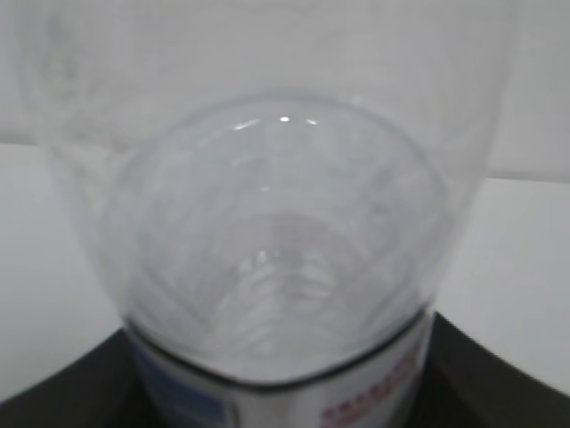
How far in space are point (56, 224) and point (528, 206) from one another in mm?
419

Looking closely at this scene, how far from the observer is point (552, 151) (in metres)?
0.444

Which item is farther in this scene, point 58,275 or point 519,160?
point 519,160

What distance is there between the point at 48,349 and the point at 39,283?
0.201 ft

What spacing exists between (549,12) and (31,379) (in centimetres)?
46.1

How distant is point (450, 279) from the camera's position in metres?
0.335

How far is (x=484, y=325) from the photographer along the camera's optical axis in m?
0.303

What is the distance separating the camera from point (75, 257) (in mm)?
343

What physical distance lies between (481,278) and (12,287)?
1.142 ft

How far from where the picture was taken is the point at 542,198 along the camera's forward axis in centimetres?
41.6

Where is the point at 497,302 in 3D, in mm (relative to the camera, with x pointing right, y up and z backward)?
(152, -76, -319)

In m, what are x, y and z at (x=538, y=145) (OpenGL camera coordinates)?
(0.252, 0.052, -0.442)

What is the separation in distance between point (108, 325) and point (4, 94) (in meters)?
0.288

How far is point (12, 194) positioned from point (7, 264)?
3.57 inches

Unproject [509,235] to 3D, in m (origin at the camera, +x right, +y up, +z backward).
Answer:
(0.189, -0.032, -0.374)

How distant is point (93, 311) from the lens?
0.304m

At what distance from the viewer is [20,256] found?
342 millimetres

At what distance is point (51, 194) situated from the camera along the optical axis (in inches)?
15.78

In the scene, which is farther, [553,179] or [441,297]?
[553,179]

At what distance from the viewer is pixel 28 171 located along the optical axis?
0.427m

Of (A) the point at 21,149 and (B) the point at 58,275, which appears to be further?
(A) the point at 21,149
